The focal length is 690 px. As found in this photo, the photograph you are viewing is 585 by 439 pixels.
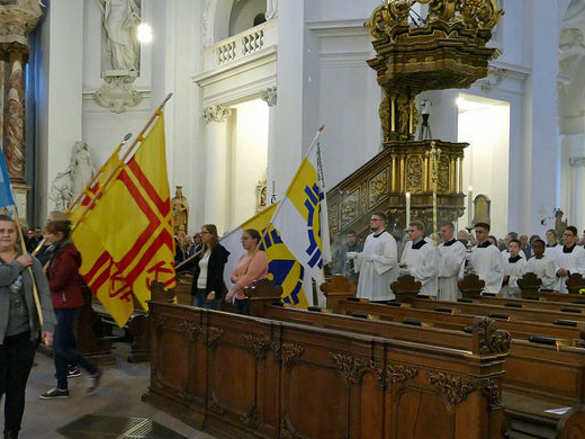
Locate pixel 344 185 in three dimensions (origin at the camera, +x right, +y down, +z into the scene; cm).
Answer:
(88, -57, 1171)

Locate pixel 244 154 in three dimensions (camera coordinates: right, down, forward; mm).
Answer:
(-1264, -1690, 18401)

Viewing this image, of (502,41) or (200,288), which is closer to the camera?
(200,288)

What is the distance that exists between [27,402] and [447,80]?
28.5 ft

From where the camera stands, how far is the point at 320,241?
7021 millimetres

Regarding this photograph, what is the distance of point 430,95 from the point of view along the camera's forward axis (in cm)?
1332

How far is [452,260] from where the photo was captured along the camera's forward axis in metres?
8.92

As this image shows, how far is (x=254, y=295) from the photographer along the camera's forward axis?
5735 mm

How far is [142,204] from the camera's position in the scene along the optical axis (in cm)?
647

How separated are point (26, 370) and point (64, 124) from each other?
52.1ft

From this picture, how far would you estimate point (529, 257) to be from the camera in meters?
11.6

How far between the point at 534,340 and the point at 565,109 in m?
25.7

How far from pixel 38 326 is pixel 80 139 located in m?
15.7

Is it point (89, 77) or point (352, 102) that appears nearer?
point (352, 102)

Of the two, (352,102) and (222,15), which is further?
(222,15)

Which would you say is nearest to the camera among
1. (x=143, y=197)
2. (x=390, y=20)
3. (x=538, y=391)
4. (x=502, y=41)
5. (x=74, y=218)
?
(x=538, y=391)

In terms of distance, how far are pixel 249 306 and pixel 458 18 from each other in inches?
296

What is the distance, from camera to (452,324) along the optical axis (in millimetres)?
5175

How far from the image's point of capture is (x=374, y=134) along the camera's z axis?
13121 mm

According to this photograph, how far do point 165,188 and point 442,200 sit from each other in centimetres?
606

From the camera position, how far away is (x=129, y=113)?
19.6 meters

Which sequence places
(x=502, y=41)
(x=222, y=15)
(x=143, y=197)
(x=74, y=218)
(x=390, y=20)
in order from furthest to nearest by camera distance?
(x=222, y=15) > (x=502, y=41) > (x=390, y=20) > (x=74, y=218) > (x=143, y=197)

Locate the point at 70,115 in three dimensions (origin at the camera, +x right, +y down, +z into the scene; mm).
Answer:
(-6152, -2862, 19350)
